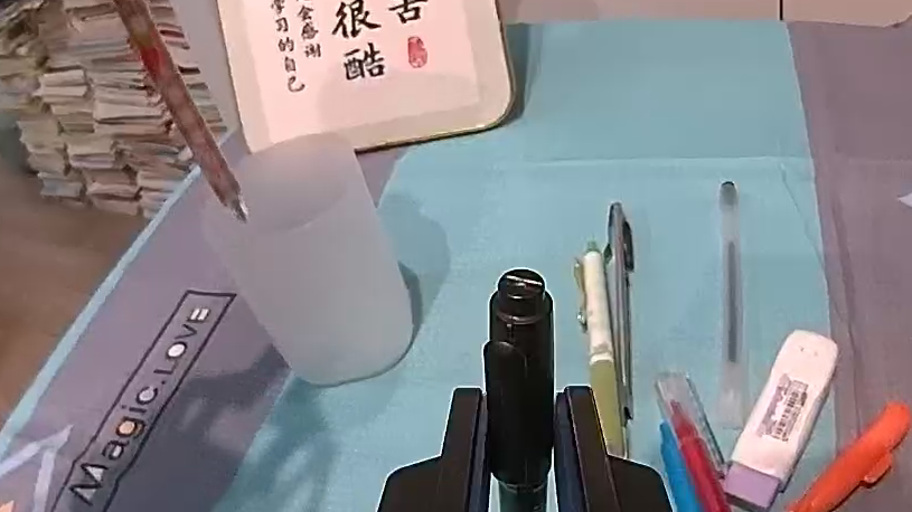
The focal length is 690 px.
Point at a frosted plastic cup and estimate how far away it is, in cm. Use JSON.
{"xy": [310, 255], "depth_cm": 26.2}
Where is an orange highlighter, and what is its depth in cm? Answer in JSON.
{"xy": [863, 462], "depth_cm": 22.7}
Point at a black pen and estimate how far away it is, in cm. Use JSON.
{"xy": [522, 335], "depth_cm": 10.3}
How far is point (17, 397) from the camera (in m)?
1.071
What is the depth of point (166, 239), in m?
0.427
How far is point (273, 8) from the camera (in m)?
0.429
